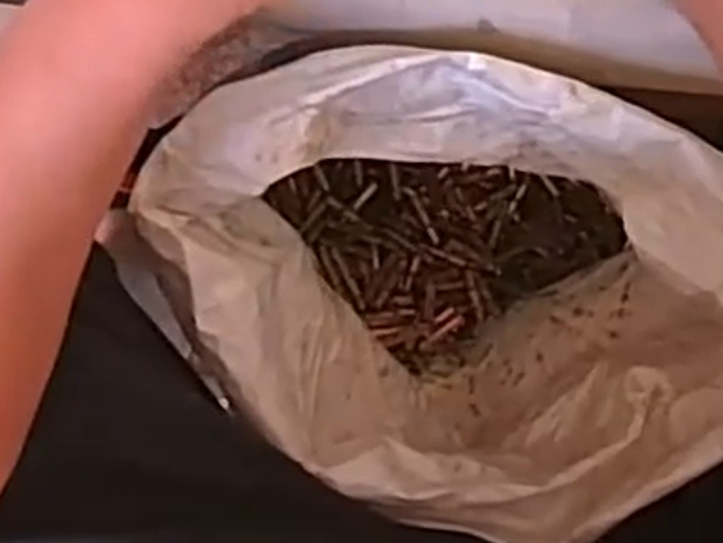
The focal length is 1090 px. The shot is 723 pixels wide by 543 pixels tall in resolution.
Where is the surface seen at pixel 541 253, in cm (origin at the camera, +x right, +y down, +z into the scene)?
(14.4, -1.4, 86.4)

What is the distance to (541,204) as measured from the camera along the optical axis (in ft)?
2.83

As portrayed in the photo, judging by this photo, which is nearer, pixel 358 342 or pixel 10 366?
pixel 10 366

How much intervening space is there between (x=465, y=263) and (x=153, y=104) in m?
0.49

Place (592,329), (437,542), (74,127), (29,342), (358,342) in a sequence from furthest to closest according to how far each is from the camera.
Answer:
1. (592,329)
2. (358,342)
3. (437,542)
4. (29,342)
5. (74,127)

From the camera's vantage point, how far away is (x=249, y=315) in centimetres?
51.9

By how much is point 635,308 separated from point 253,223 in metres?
0.30

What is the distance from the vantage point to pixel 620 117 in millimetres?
477

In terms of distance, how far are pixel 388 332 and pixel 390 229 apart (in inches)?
3.06

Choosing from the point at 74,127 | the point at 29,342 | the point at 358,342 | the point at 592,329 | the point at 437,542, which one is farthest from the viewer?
the point at 592,329

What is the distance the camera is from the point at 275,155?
0.48 meters

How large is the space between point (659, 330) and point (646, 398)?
112mm

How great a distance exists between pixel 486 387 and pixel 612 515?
0.794ft

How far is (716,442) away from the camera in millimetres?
518

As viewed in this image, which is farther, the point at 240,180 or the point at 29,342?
the point at 240,180

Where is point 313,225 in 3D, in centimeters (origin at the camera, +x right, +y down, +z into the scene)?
(-3.5, -3.4, 80.6)

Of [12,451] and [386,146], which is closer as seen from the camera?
[12,451]

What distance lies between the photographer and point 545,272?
0.86 meters

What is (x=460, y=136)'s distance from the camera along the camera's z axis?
509 millimetres

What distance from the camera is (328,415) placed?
606mm

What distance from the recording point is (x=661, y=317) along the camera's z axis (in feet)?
2.30

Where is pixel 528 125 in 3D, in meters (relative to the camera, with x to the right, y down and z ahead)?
(0.077, -0.068, 0.502)

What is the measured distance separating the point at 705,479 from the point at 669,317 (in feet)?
0.64
